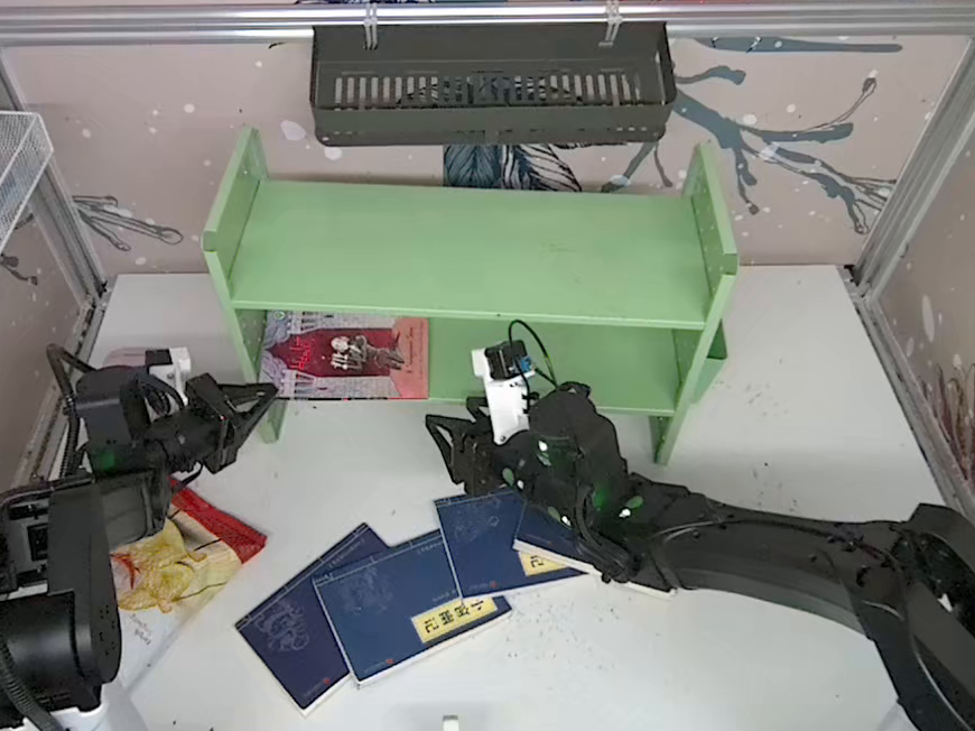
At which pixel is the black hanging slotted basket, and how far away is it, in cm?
(372, 82), 95.3 cm
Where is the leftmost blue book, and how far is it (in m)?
(290, 632), 0.876 m
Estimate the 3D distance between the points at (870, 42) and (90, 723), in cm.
106.9
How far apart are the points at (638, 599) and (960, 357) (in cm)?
54.5
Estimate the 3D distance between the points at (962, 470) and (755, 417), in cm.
27.3
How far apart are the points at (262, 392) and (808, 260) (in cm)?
84.9
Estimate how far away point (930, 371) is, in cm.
111.5
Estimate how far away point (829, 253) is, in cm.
123.2
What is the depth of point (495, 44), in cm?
94.6
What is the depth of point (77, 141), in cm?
107.3
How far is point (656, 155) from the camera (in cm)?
112.2
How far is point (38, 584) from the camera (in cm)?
54.2
